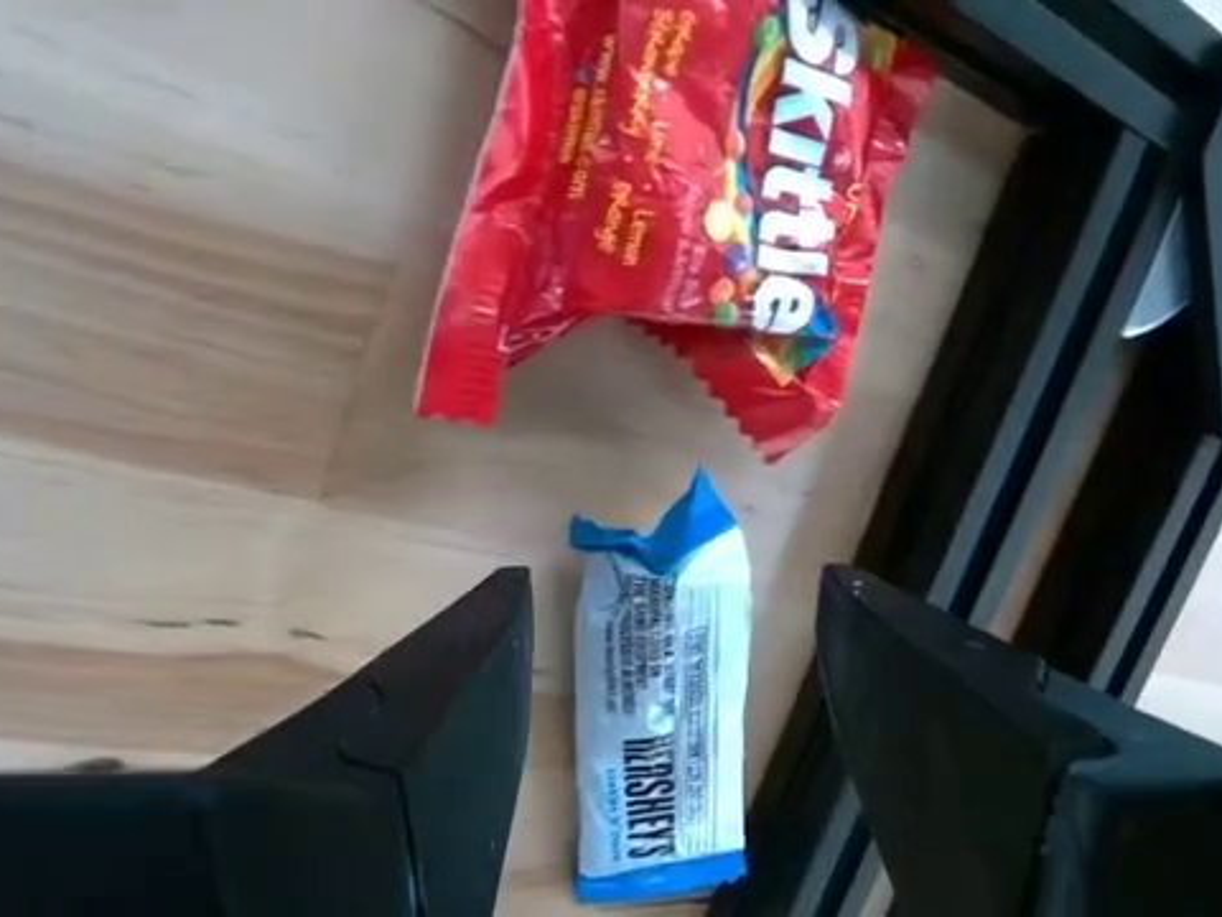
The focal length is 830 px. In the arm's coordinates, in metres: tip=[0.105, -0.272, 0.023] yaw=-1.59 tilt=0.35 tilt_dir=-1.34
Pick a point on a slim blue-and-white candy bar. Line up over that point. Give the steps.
Slim blue-and-white candy bar: pixel (655, 701)
Where the gripper would land: (634, 548)
Offset right in the image ~ 0.005 m
Offset up in the image ~ -0.028 m
Image right, in the arm's axes = (cos(yaw), sin(yaw)) = (cos(-1.59), sin(-1.59)) = (-0.019, -1.000)
Image up, in the arm's axes = (-sin(yaw), cos(yaw)) = (1.000, -0.019)
Move = offset right * image right + offset up * image up = 0.005 * (-0.019, -1.000) + (-0.028) * (1.000, -0.019) = (-0.028, -0.004) m
Goal = tip + move = (0.105, -0.272) + (-0.028, -0.004) = (0.077, -0.276) m
Distance to move = sqrt((-0.028)**2 + (-0.004)**2) = 0.028 m
Lined up to begin with (within 0.02 m)? 0.028 >= 0.02, so no
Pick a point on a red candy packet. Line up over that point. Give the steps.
Red candy packet: pixel (668, 189)
Where the gripper would land: (634, 548)
Offset right in the image ~ 0.002 m
Offset up in the image ~ 0.052 m
Image right, in the arm's axes = (cos(yaw), sin(yaw)) = (cos(-1.59), sin(-1.59)) = (-0.019, -1.000)
Image up, in the arm's axes = (-sin(yaw), cos(yaw)) = (1.000, -0.019)
Move = offset right * image right + offset up * image up = 0.002 * (-0.019, -1.000) + 0.052 * (1.000, -0.019) = (0.052, -0.003) m
Goal = tip + move = (0.105, -0.272) + (0.052, -0.003) = (0.157, -0.275) m
Distance to move = sqrt(0.052**2 + (-0.003)**2) = 0.052 m
Lined up to begin with (within 0.02 m)? 0.052 >= 0.02, so no
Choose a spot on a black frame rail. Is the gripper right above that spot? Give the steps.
Black frame rail: pixel (1001, 383)
Where the gripper would land: (634, 548)
Offset right in the image ~ 0.070 m
Offset up in the image ~ 0.021 m
Image right, in the arm's axes = (cos(yaw), sin(yaw)) = (cos(-1.59), sin(-1.59)) = (-0.019, -1.000)
Image up, in the arm's axes = (-sin(yaw), cos(yaw)) = (1.000, -0.019)
Move = offset right * image right + offset up * image up = 0.070 * (-0.019, -1.000) + 0.021 * (1.000, -0.019) = (0.020, -0.070) m
Goal = tip + move = (0.105, -0.272) + (0.020, -0.070) = (0.125, -0.342) m
Distance to move = sqrt(0.020**2 + (-0.070)**2) = 0.073 m
Lined up (within 0.02 m)? 0.073 >= 0.02, so no
